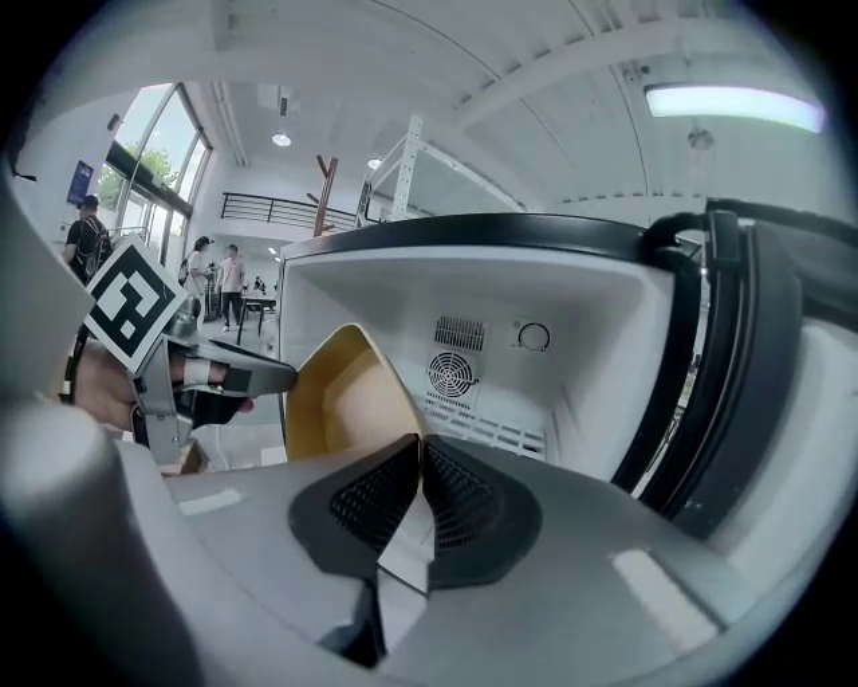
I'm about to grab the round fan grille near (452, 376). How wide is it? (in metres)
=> Approx. 0.082 metres.
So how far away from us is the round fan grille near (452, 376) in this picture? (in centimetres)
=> Approx. 34.3 centimetres.
